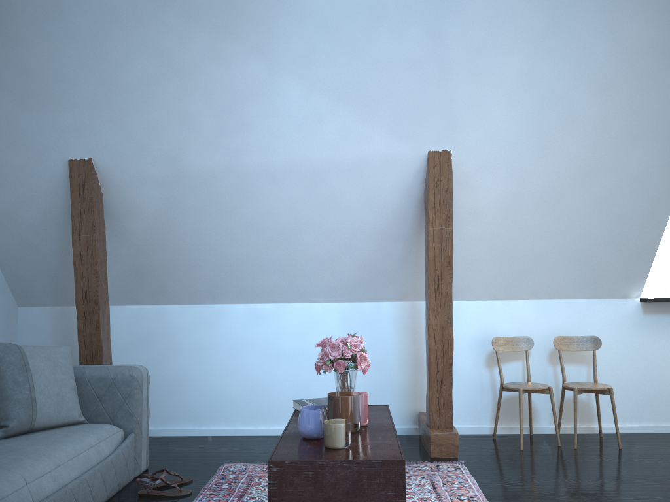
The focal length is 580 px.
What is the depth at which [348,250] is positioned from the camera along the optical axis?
3.98 m

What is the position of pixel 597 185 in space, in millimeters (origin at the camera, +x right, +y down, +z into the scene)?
(1646, -413, 3644)

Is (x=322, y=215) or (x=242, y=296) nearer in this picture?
(x=322, y=215)

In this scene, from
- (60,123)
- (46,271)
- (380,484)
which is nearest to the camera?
(380,484)

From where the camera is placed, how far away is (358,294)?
4.21 meters

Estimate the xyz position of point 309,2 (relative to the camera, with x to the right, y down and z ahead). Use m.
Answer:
(-0.14, -1.30, 3.03)

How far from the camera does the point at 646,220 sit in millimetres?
3792

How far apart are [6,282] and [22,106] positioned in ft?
4.73

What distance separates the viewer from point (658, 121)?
11.1ft

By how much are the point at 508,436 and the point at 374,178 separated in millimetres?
2046

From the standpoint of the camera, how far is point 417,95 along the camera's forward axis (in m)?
3.32

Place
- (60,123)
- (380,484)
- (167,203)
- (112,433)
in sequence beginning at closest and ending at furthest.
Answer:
1. (380,484)
2. (112,433)
3. (60,123)
4. (167,203)

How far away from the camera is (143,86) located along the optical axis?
3317 millimetres

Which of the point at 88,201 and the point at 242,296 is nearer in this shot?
the point at 88,201

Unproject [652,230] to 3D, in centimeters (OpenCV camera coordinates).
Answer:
(209, -14, 383)

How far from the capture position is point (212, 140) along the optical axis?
3.51 metres

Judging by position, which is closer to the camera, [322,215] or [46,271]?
[322,215]

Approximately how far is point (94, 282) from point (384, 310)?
1979 millimetres

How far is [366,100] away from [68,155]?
186 centimetres

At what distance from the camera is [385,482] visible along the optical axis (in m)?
1.78

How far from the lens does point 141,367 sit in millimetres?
3381

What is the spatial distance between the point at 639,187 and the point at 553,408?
1.52 metres

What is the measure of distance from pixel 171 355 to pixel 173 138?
1.66m
